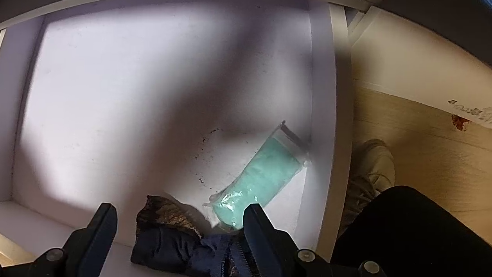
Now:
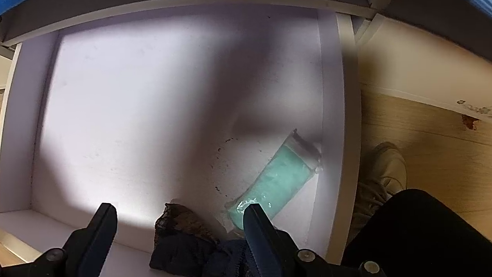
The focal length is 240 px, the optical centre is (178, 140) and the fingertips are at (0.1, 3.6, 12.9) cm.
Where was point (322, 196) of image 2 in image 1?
[310, 191]
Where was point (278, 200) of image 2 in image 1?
[264, 194]
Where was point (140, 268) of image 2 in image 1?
[121, 263]
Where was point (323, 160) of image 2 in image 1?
[311, 153]
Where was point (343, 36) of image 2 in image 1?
[336, 28]
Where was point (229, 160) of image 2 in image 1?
[214, 151]
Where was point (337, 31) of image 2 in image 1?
[330, 23]
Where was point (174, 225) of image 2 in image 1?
[156, 218]
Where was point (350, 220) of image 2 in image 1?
[340, 217]
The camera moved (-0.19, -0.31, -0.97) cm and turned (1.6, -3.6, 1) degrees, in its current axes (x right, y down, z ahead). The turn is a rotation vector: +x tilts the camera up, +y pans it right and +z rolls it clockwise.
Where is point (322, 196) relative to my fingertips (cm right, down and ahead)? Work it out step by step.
In image 1: (310, 191)
Lens distortion: too large to triangulate
Depth ~ 19.7 cm
Right of the camera ~ 13.8 cm
Down from the camera ~ 5.3 cm
From the fingertips = (right, down, depth) - fingertips = (13.8, 5.3, 19.7) - (0.1, 3.6, 12.9) = (13.7, 1.7, 6.8) cm
Between the fingers? no
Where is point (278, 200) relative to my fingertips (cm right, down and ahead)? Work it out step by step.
In image 1: (264, 194)
Lens distortion: too large to triangulate
Depth ~ 21.4 cm
Right of the camera ~ 9.7 cm
Down from the camera ~ 5.8 cm
From the fingertips = (right, down, depth) - fingertips = (9.7, 5.8, 21.4) - (0.1, 3.6, 12.9) = (9.6, 2.2, 8.5) cm
Between the fingers? no
